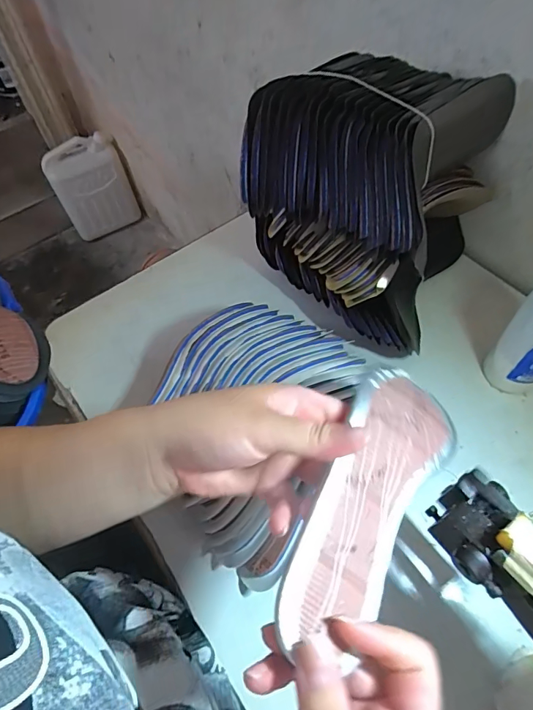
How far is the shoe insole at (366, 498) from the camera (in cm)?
25.4
